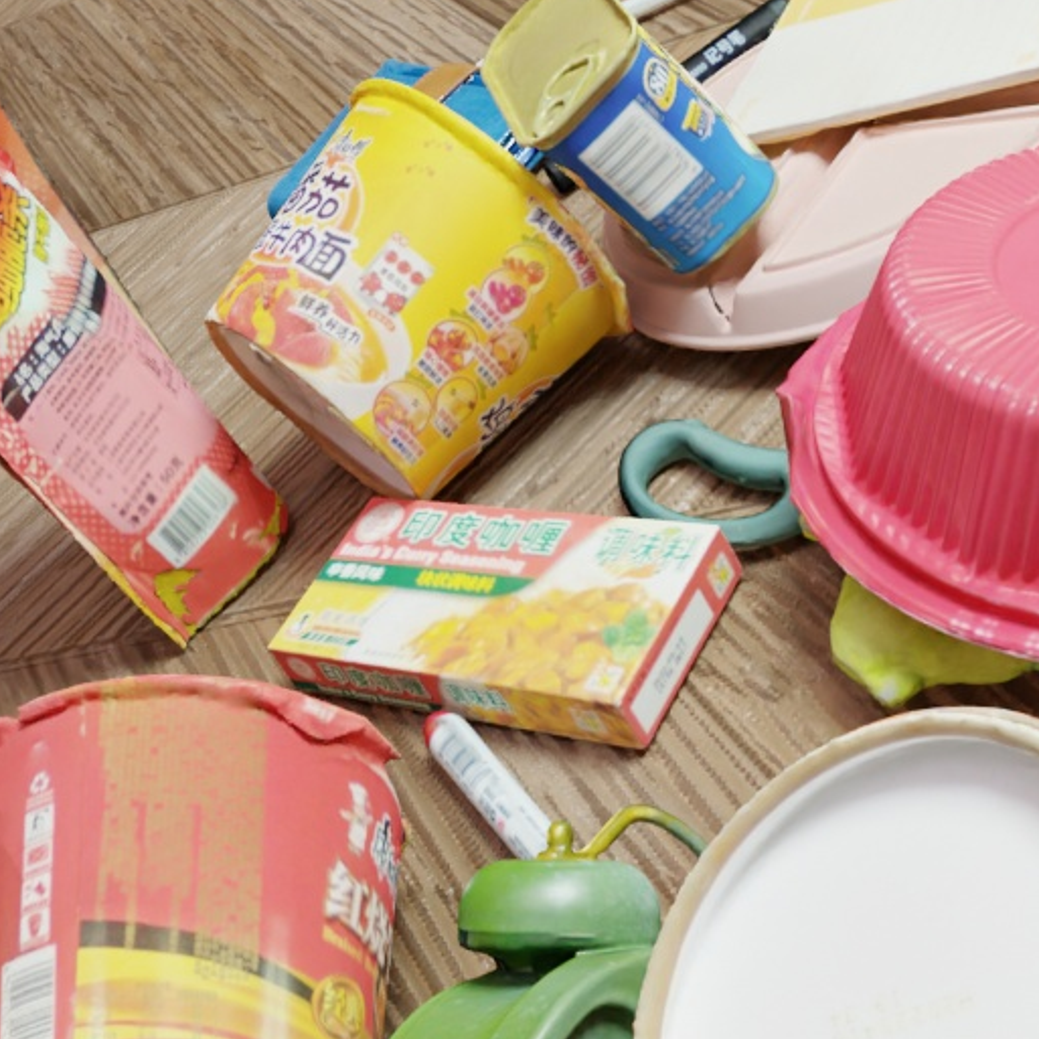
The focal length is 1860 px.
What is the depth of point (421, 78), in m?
0.864
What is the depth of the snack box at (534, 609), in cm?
63.9
